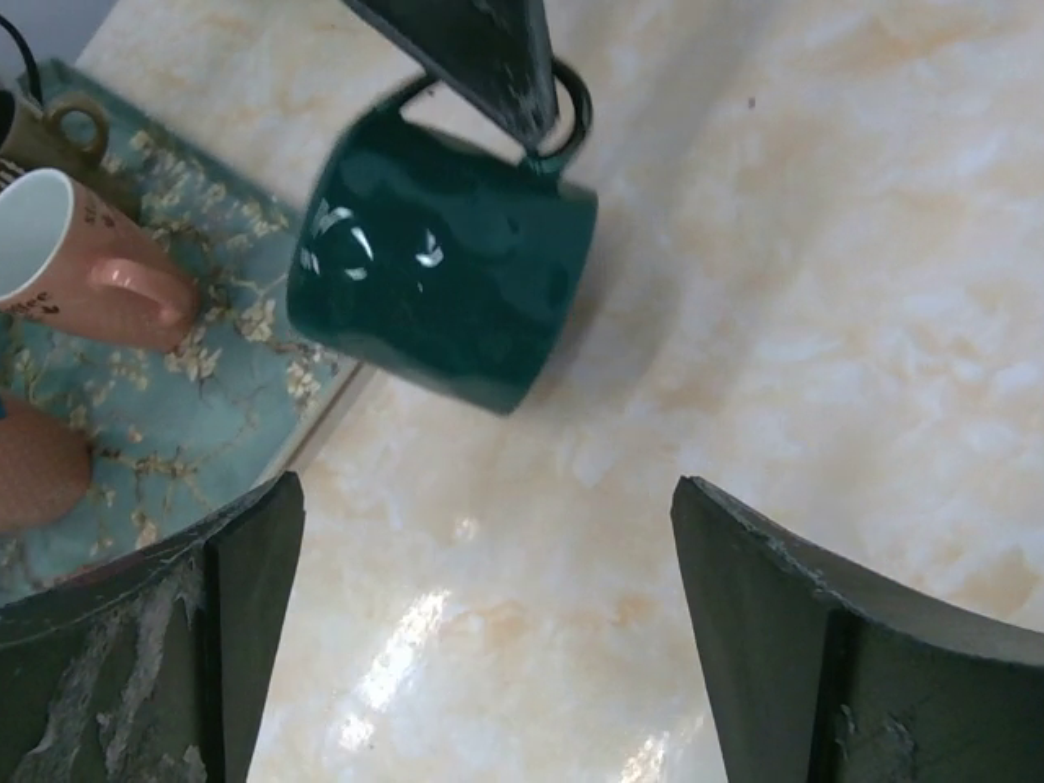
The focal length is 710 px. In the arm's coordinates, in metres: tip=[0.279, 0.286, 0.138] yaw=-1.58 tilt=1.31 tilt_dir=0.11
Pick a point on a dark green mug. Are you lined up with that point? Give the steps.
Dark green mug: at (447, 232)
Spot straight below the gripper: (631, 580)
Error right in the image: about -0.024 m
Error up in the image: about 0.088 m
Image right, in the arm's axes = (cos(yaw), sin(yaw)) = (cos(-1.58), sin(-1.58)) = (-0.009, -1.000)
Image up, in the arm's axes = (-sin(yaw), cos(yaw)) = (1.000, -0.009)
Move = error right * image right + error up * image up = -0.024 * (-0.009, -1.000) + 0.088 * (1.000, -0.009) = (0.088, 0.023) m
Target = tip + move = (0.279, 0.286) + (0.088, 0.023) = (0.367, 0.309) m
Distance to move = sqrt(0.088^2 + 0.023^2) = 0.091 m
Lined up (within 0.02 m)? 0.091 >= 0.02, so no
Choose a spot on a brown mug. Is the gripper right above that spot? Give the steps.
Brown mug: at (5, 139)
Spot straight below the gripper: (631, 580)
Error right in the image: about -0.273 m
Error up in the image: about 0.213 m
Image right, in the arm's axes = (cos(yaw), sin(yaw)) = (cos(-1.58), sin(-1.58)) = (-0.009, -1.000)
Image up, in the arm's axes = (-sin(yaw), cos(yaw)) = (1.000, -0.009)
Move = error right * image right + error up * image up = -0.273 * (-0.009, -1.000) + 0.213 * (1.000, -0.009) = (0.215, 0.271) m
Target = tip + move = (0.279, 0.286) + (0.215, 0.271) = (0.494, 0.557) m
Distance to move = sqrt(0.215^2 + 0.271^2) = 0.346 m
Lined up (within 0.02 m)? 0.346 >= 0.02, so no
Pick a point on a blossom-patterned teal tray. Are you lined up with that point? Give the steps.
Blossom-patterned teal tray: at (198, 415)
Spot straight below the gripper: (631, 580)
Error right in the image: about -0.214 m
Error up in the image: about 0.093 m
Image right, in the arm's axes = (cos(yaw), sin(yaw)) = (cos(-1.58), sin(-1.58)) = (-0.009, -1.000)
Image up, in the arm's axes = (-sin(yaw), cos(yaw)) = (1.000, -0.009)
Move = error right * image right + error up * image up = -0.214 * (-0.009, -1.000) + 0.093 * (1.000, -0.009) = (0.095, 0.213) m
Target = tip + move = (0.279, 0.286) + (0.095, 0.213) = (0.374, 0.499) m
Distance to move = sqrt(0.095^2 + 0.213^2) = 0.233 m
Lined up (within 0.02 m)? 0.233 >= 0.02, so no
